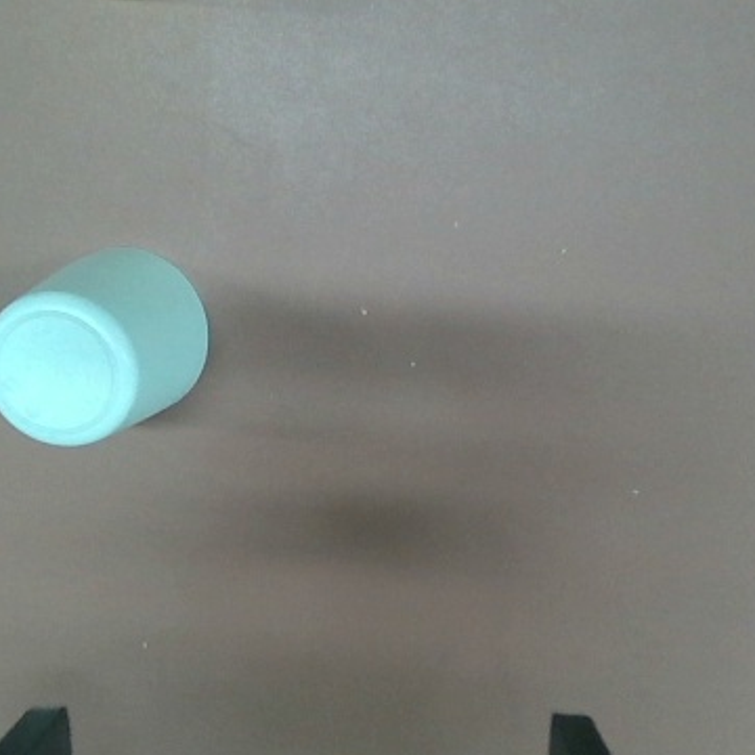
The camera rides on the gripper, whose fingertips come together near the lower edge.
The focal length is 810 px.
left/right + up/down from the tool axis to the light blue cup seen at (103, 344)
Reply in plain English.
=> About 8.1 centimetres to the left and 7.8 centimetres up.
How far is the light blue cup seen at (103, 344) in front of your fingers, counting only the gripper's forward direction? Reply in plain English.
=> That'd be 12.8 centimetres.
